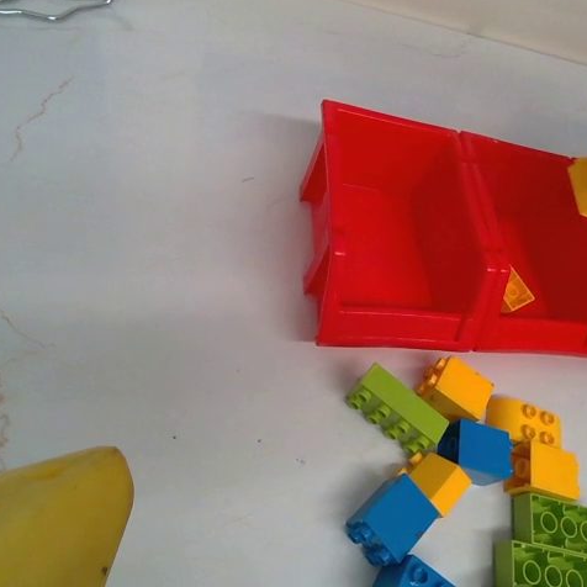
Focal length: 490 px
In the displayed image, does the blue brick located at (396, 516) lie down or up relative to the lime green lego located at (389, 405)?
down
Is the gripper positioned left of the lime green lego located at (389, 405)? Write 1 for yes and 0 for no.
1
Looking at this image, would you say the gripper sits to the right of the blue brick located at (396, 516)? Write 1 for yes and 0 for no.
0
